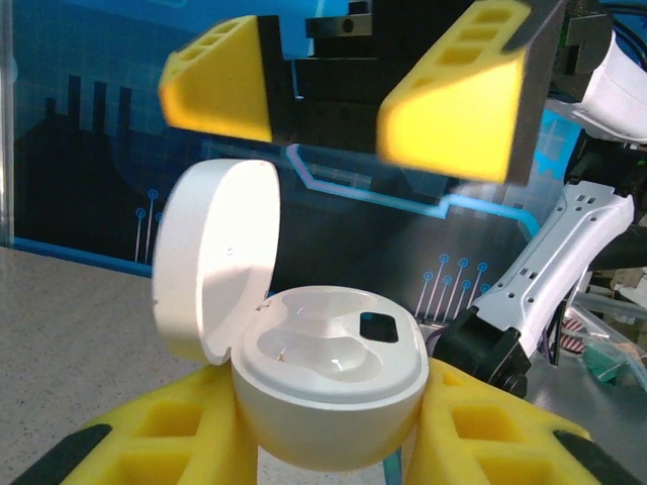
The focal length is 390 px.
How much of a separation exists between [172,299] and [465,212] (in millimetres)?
687

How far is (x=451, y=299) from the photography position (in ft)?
2.40

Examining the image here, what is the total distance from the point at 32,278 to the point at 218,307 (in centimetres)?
66.0

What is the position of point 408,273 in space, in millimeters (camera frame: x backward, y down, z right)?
(-720, 57, 156)

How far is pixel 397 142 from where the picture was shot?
0.317 feet

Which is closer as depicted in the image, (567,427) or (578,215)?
(567,427)

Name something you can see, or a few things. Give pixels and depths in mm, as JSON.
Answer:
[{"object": "charging case", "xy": [324, 395], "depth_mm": 63}]

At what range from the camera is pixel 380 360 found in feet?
0.23

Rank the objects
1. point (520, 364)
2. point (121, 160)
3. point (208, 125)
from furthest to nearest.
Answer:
1. point (121, 160)
2. point (520, 364)
3. point (208, 125)

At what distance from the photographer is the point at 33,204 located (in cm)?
71.2

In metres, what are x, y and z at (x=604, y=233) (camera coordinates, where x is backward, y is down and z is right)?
(-0.400, -0.008, 0.288)

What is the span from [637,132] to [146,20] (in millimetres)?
681

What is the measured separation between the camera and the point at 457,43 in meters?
0.10

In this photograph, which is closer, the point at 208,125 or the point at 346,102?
the point at 208,125

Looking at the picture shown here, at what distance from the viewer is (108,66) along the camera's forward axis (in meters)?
0.64

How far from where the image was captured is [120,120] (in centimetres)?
66.6

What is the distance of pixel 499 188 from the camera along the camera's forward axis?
0.67m

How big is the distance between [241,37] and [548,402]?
62.7cm
